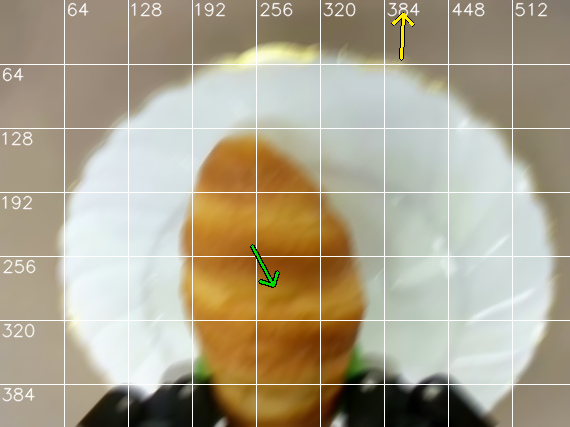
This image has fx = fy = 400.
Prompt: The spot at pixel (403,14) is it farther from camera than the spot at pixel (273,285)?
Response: yes

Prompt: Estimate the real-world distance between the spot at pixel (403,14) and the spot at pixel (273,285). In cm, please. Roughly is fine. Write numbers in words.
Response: ten centimetres

